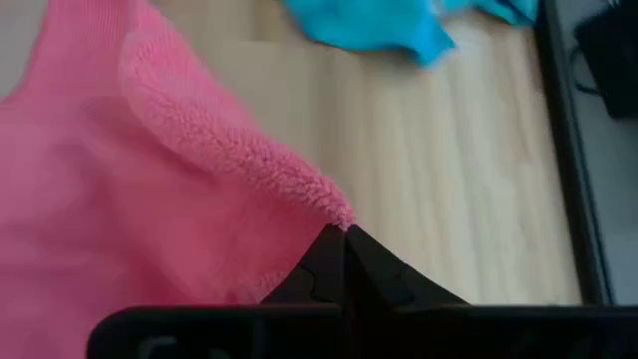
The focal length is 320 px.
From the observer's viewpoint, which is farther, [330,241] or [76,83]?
[76,83]

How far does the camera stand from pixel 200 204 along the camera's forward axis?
7.53 inches

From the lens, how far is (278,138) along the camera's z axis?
0.770 feet

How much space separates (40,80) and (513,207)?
37.8cm

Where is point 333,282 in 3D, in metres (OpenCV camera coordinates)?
(0.003, 0.021, 0.066)

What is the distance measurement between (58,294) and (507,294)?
0.33 meters

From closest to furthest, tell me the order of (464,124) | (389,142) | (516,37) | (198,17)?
1. (198,17)
2. (389,142)
3. (464,124)
4. (516,37)

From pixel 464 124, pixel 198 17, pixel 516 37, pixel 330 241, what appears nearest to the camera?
pixel 330 241

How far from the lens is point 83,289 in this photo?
0.572 feet

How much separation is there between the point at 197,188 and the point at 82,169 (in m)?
0.06

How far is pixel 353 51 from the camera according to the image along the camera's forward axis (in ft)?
0.88

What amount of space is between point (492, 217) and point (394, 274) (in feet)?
0.88

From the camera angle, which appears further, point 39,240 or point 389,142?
point 389,142

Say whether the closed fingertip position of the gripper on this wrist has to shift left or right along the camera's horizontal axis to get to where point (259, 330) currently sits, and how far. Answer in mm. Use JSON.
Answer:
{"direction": "left", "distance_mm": 17}

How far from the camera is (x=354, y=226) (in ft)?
0.34

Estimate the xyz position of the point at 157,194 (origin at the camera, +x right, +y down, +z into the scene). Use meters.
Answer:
(-0.094, 0.008, 0.188)

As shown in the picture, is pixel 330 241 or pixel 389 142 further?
pixel 389 142

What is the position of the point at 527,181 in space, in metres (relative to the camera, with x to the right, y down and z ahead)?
(0.209, 0.001, 0.319)

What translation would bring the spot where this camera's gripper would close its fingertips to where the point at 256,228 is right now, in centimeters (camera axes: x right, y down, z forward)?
(-4.6, 0.9, 8.0)

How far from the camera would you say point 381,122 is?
269 mm

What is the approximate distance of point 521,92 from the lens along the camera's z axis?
0.34 m

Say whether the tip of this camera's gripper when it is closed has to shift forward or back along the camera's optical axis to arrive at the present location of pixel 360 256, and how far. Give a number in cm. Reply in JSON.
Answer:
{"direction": "back", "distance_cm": 2.8}

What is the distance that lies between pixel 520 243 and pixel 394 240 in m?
0.14

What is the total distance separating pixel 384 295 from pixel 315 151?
0.19 metres

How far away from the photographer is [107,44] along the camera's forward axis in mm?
195

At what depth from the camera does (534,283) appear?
11.92 inches

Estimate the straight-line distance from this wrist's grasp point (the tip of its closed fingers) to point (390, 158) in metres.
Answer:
0.17
